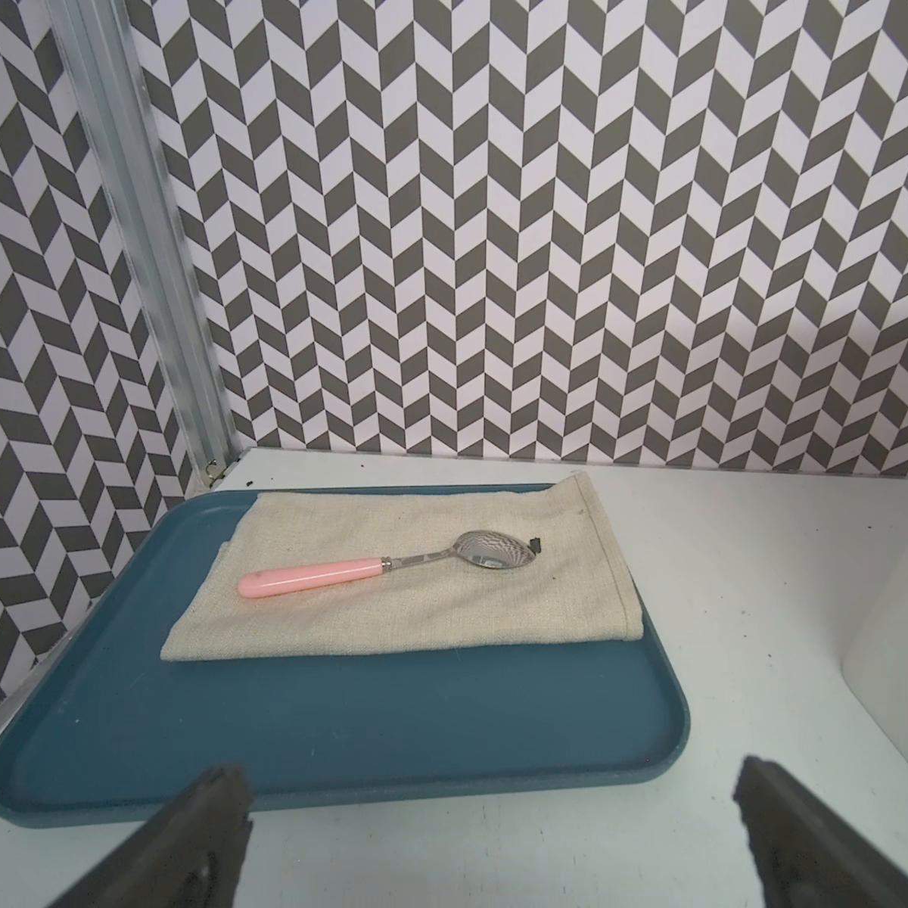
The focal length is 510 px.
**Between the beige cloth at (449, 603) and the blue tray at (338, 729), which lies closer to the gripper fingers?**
the blue tray

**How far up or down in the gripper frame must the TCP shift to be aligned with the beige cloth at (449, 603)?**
down: 104 mm

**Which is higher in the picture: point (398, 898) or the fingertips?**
the fingertips

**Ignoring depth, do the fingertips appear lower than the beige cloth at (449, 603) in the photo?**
yes

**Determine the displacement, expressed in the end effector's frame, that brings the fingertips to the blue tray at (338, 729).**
left: 62 mm; down: 122 mm; forward: 106 mm

